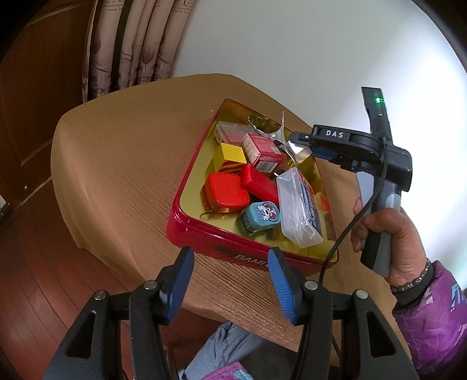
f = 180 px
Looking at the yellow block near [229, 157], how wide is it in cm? approximately 4 centimetres
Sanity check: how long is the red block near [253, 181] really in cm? approximately 6 centimetres
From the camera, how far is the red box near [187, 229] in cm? approximately 13 centimetres
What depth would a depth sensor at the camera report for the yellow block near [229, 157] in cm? approximately 21 centimetres
